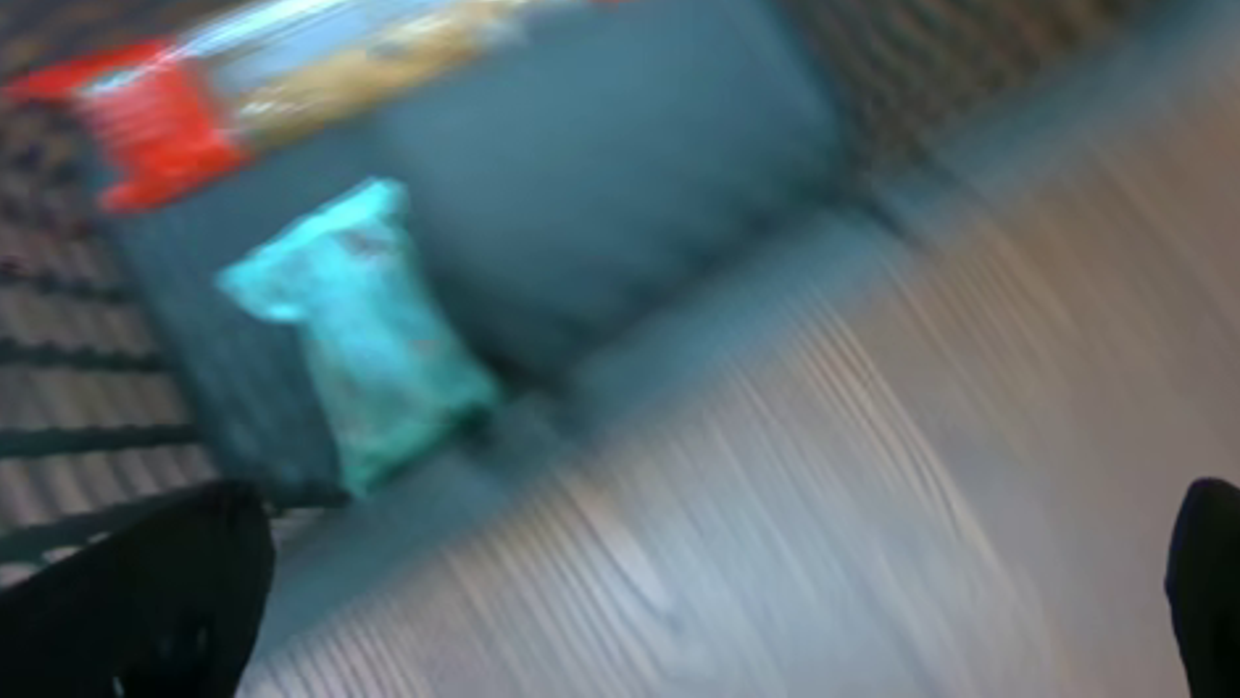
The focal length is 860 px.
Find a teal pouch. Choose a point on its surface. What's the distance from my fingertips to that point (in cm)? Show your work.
Where the fingertips would meet: pixel (697, 529), depth ≈ 9.5 cm
Teal pouch: pixel (330, 280), depth ≈ 39.2 cm
Ahead = object depth - fingertip depth = 39.2 - 9.5 = 29.7 cm
Right of the fingertips ≈ -17.1 cm
Down from the fingertips ≈ -0.9 cm
Distance = √(ahead² + right² + down²) = √(29.7² + (-17.1)² + (-0.9)²) = 34.3 cm
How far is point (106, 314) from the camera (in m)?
0.368
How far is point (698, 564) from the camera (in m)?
0.439
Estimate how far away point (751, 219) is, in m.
0.460
